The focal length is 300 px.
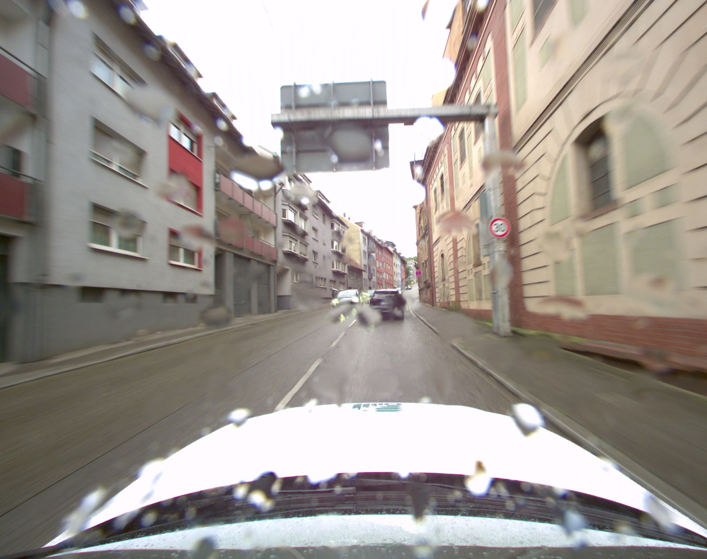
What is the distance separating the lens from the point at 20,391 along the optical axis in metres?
5.88

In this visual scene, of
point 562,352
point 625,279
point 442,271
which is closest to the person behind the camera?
point 625,279

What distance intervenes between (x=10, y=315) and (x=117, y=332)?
9.56ft

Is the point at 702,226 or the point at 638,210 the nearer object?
the point at 702,226

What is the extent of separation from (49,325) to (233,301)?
10131mm

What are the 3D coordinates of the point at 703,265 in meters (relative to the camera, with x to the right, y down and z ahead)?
(4.30, -0.18, 3.43)

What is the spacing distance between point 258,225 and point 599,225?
74.7 ft

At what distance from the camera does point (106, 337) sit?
33.7ft

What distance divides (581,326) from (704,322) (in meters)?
2.34

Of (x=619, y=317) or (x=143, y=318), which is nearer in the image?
(x=619, y=317)

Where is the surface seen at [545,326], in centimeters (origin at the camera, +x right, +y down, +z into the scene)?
(471, 114, 708)

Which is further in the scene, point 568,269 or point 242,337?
point 242,337

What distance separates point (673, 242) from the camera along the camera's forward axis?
3.84m

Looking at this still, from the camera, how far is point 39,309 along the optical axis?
27.4 feet

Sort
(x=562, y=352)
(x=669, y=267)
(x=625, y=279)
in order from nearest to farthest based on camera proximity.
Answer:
(x=669, y=267), (x=625, y=279), (x=562, y=352)

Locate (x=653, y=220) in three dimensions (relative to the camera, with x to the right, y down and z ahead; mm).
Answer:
(4366, -857, 4139)

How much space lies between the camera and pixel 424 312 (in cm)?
1743

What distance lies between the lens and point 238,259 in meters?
19.9

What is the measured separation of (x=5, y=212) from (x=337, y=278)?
36662 millimetres

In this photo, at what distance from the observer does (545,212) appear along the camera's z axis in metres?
6.93

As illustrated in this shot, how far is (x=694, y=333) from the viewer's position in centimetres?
354

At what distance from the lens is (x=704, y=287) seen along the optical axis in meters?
3.41

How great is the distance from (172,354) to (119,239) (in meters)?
5.67
